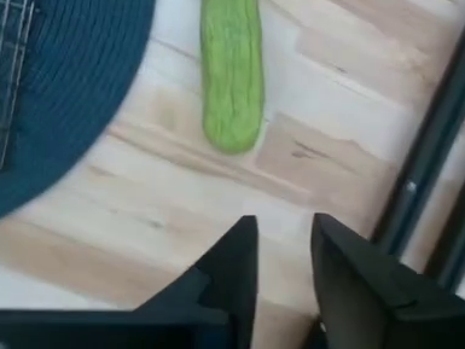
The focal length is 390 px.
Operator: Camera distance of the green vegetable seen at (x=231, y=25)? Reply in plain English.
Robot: Roughly 23.4 centimeters.
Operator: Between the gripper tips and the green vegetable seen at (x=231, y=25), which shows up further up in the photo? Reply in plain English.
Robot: In the photo, the green vegetable seen at (x=231, y=25) appears further up.
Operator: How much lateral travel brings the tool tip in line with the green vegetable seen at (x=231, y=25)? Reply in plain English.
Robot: About 2.1 centimeters to the left, I think.
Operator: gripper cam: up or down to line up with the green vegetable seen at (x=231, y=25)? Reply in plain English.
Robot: I'd say up.
